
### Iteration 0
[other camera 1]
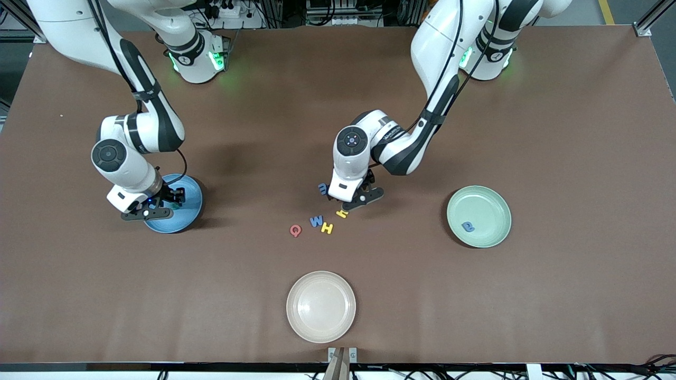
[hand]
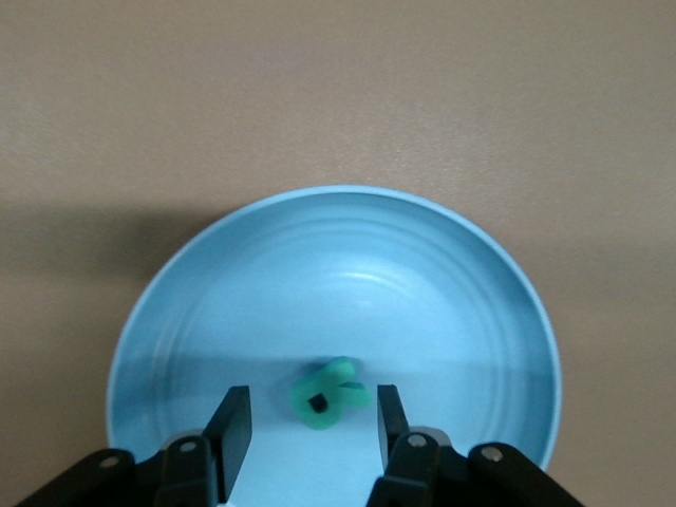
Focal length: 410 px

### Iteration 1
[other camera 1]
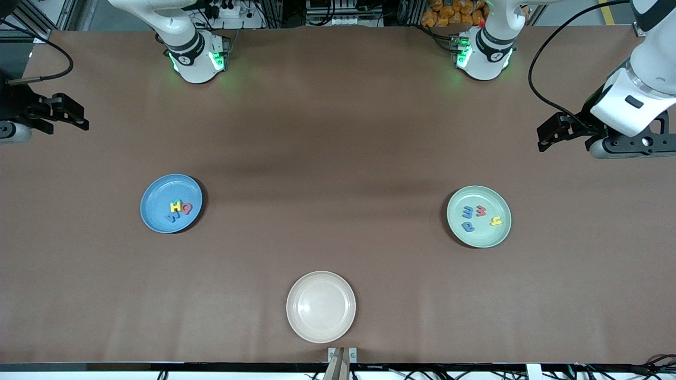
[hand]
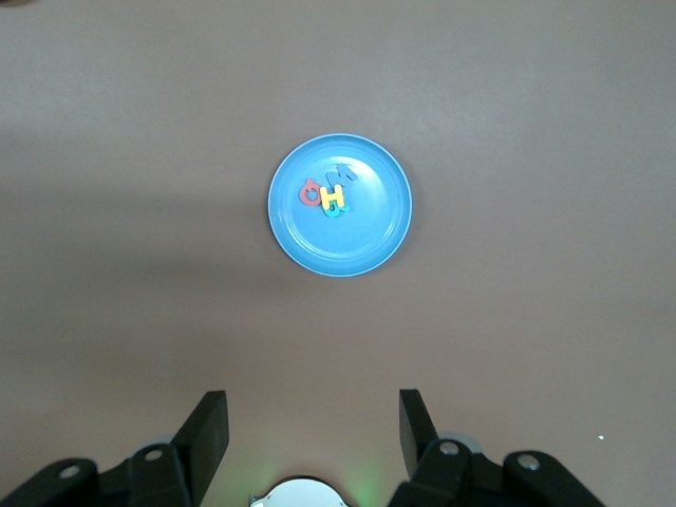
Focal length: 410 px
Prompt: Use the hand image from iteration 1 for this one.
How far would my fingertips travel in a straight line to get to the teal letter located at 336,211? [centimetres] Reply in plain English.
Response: The Euclidean distance from the gripper fingertips to the teal letter located at 336,211 is 42.8 cm.

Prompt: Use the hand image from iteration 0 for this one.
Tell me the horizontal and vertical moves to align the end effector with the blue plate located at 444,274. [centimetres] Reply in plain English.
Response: In the plane at right angles to the fingers, the tool must move to align with the blue plate located at 444,274 by 5.9 cm to the right and 4.8 cm up.

